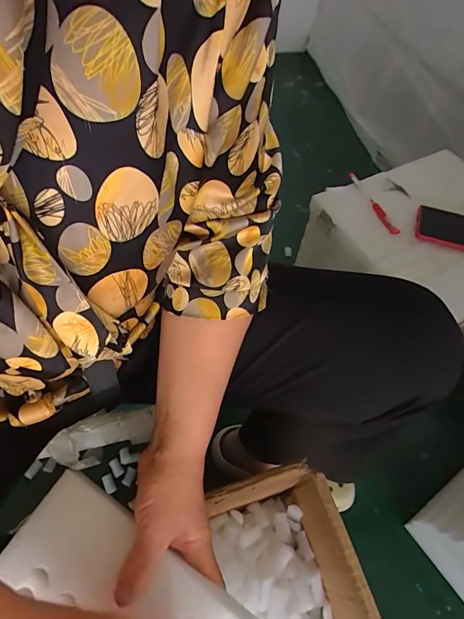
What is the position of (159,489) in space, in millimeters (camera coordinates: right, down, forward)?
(-58, 142, 284)

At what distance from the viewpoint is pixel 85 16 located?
14.8 cm

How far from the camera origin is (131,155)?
0.603 feet

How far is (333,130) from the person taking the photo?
139.1 cm

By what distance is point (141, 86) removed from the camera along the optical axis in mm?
165

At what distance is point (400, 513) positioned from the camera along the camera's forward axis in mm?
634

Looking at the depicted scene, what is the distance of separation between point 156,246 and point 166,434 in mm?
167

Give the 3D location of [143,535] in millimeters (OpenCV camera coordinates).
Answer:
(-68, 173, 275)

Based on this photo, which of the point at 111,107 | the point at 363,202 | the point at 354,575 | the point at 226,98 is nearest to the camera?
the point at 111,107

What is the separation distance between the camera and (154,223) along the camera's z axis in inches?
8.77

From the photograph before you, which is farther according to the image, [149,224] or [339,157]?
[339,157]

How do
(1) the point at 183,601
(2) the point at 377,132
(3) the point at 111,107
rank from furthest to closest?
1. (2) the point at 377,132
2. (1) the point at 183,601
3. (3) the point at 111,107

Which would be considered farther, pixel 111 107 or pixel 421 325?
pixel 421 325

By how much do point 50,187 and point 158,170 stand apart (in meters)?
0.06

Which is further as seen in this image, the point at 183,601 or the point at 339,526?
the point at 339,526

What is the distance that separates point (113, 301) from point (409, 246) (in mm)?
510

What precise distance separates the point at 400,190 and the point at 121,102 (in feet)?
2.02

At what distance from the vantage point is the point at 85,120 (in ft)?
0.55

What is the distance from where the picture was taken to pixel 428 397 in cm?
33.2

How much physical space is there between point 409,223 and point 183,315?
1.554ft

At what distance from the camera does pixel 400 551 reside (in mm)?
612

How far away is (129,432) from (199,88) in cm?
51.7

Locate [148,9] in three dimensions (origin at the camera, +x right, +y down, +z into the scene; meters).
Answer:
(-0.034, -0.124, 0.149)
